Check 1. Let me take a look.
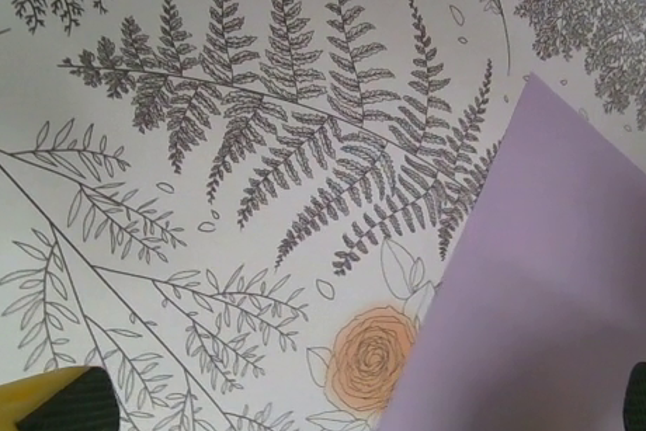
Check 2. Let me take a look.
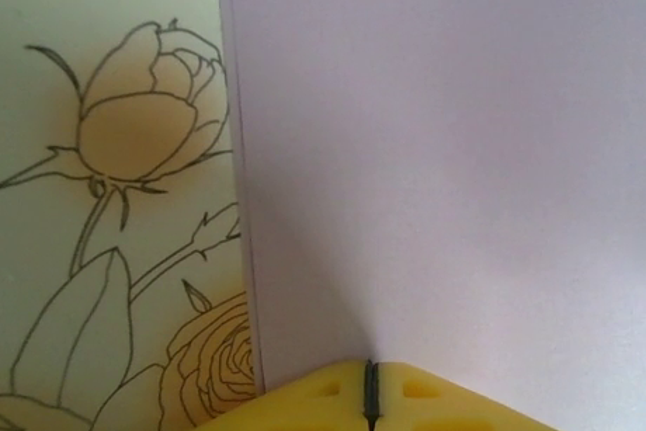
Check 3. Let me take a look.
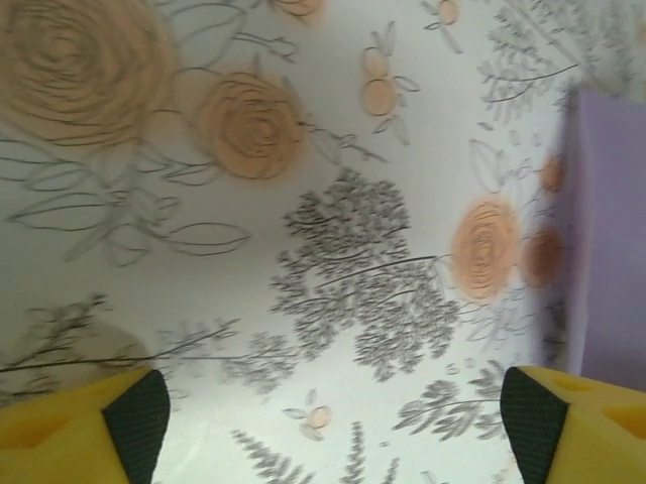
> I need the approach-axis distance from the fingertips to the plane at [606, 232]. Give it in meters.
0.107 meters.
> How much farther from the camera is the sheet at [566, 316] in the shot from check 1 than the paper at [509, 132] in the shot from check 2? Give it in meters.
0.153 meters.
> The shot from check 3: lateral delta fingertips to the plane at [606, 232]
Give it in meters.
Right: 0.136 meters.
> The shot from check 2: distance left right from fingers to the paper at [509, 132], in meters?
Right: 0.025 meters.
